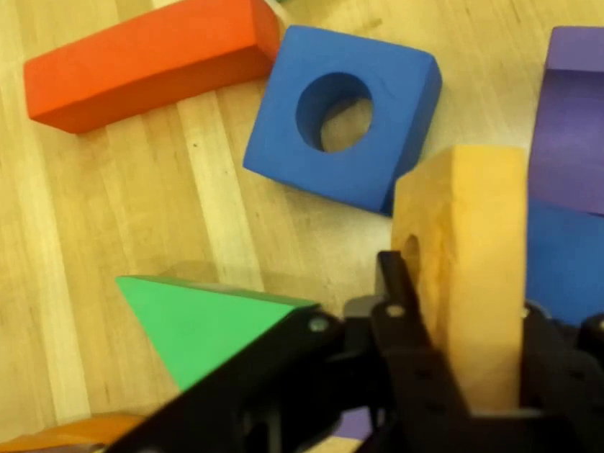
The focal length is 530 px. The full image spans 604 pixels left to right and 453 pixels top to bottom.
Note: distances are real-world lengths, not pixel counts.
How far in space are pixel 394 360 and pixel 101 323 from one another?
28.0 centimetres

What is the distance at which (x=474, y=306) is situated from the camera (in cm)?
10.9

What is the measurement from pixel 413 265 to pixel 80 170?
27.4cm

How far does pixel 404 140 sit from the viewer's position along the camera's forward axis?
23.5cm

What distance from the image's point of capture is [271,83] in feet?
0.85

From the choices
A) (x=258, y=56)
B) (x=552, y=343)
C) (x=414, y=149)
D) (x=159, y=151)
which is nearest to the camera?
(x=552, y=343)

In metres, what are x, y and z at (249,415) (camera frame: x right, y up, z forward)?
(-0.009, -0.033, 0.092)

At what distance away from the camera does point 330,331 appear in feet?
0.38

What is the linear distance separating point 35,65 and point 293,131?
17.3 cm

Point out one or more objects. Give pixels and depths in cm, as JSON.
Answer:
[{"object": "blue square block", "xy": [395, 109], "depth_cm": 23.8}, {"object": "red-orange bar", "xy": [154, 58], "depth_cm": 29.0}, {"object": "yellow-orange block", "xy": [487, 273], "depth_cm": 11.0}, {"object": "green triangular block", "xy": [210, 328], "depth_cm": 26.8}, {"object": "purple block", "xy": [586, 127], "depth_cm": 21.9}, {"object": "table", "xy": [110, 217], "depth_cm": 34.0}]

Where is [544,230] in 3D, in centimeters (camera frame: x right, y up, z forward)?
(8.3, -0.1, 17.6)

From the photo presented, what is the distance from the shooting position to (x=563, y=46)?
0.21 meters

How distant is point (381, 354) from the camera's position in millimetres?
102

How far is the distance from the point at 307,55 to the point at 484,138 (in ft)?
0.31

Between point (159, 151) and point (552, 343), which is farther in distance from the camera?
point (159, 151)

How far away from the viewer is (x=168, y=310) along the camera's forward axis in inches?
10.95

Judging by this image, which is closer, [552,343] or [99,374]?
[552,343]

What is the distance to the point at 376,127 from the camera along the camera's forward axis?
0.24 metres
